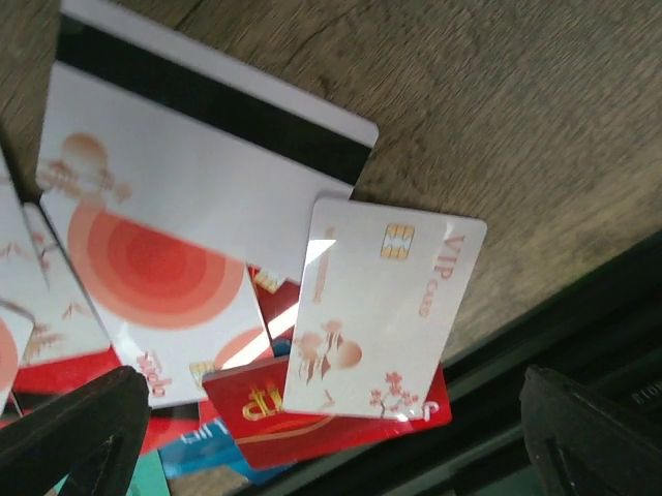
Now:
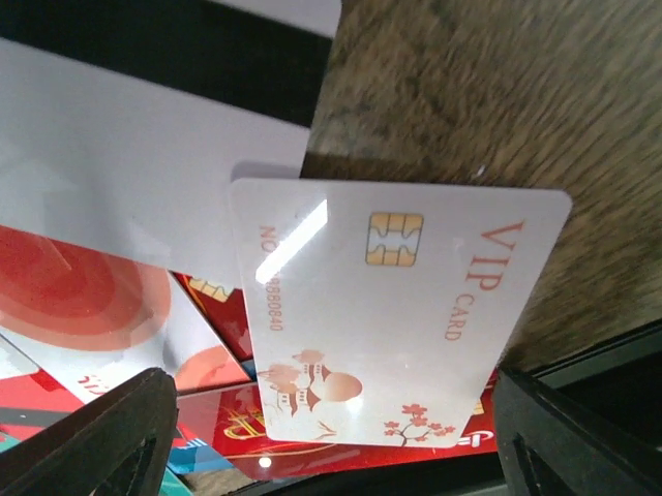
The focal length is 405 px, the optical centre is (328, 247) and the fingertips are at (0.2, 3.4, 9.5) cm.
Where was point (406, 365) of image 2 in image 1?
[392, 336]
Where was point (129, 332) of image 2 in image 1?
[197, 314]
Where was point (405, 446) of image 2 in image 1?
[383, 418]
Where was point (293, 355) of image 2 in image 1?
[321, 325]
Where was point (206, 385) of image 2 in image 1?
[238, 364]
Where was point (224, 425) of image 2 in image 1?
[245, 403]
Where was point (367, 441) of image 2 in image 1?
[356, 412]
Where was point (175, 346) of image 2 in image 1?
[225, 328]
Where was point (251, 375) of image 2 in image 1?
[275, 354]
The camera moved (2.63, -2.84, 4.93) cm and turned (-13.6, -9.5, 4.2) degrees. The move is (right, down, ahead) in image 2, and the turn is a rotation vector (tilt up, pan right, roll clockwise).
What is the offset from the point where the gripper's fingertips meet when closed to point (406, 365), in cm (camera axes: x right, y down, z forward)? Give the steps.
Match in image 1: (392, 336)
Lens distortion: small
Corrected for the turn = (392, 336) rotated by (13.6, 9.5, -4.2) degrees = (464, 232)
Shift in y = 232 - 365 = -133 px
Pixels from centre = 232 - 247 = -15 px
Depth = (focal length · move down - pixels from centre · move ahead) / shift = (405 · (-2.84) - (-15) · 4.93) / (-133) = (-1150.2 - (-73.95)) / (-133) = -1076.25 / (-133) = 8.1 cm
Right of the camera = (x - centre x) · depth / focal length = (406 - 328) · 8.1 / 405 = 1.6 cm
Down from the camera = (y - centre y) · depth / focal length = (365 - 247) · 8.1 / 405 = 2.4 cm
Offset = (right, down, depth) - fingertips = (1.6, 2.4, 8.1) - (0.2, 3.4, 9.5) = (1.4, -1.0, -1.4) cm
Between the fingers? maybe
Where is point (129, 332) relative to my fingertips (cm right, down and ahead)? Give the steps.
Match in image 1: (197, 314)
Lens distortion: small
Corrected for the turn = (197, 314) rotated by (13.6, 9.5, -4.2) degrees = (271, 223)
Shift in x = 271 - 129 = 142 px
Pixels from centre = 271 - 328 = -57 px
Depth = (focal length · move right - pixels from centre · move ahead) / shift = (405 · 2.63 - (-57) · 4.93) / 142 = (1065.15 - (-281.01)) / 142 = 1346.16 / 142 = 9.5 cm
Right of the camera = (x - centre x) · depth / focal length = (129 - 328) · 9.5 / 405 = -4.7 cm
Down from the camera = (y - centre y) · depth / focal length = (332 - 247) · 9.5 / 405 = 2.0 cm
Offset = (right, down, depth) - fingertips = (-4.7, 2.0, 9.5) - (0.2, 3.4, 9.5) = (-4.9, -1.4, 0.0) cm
Between the fingers? maybe
